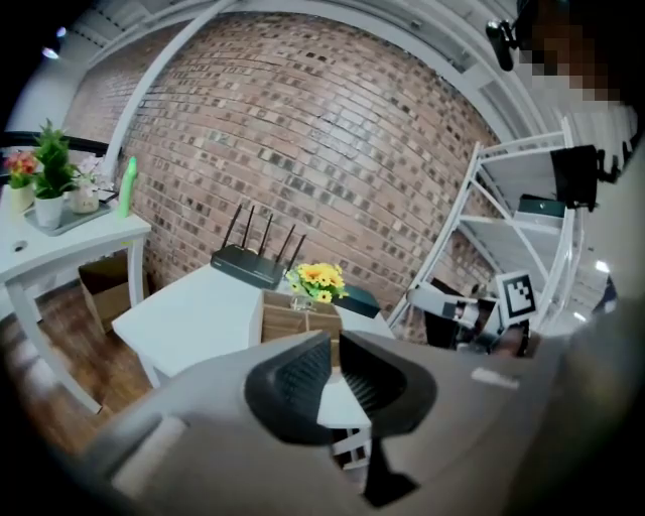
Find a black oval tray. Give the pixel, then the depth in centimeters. No black oval tray in this image.
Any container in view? Yes.
